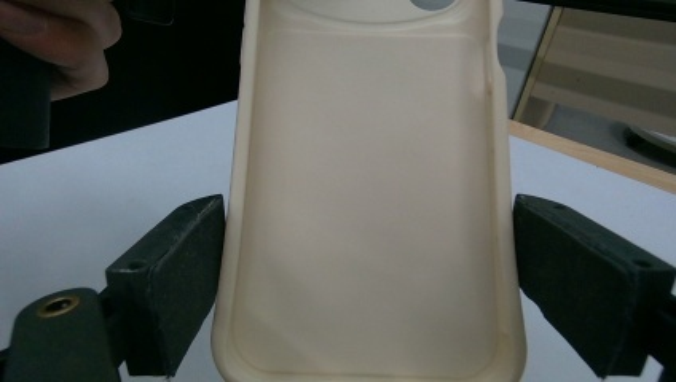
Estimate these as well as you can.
closer one (the spot at pixel (290, 201), the spot at pixel (547, 64))	The spot at pixel (290, 201)
far object the spot at pixel (29, 194) vs the spot at pixel (172, 284)	The spot at pixel (29, 194)
the spot at pixel (547, 64) / the spot at pixel (510, 116) distance	0.233m
the spot at pixel (510, 116) z-depth	1.429m
distance camera to the spot at pixel (255, 336)	0.090m
distance from camera to the spot at pixel (620, 187)	0.348m
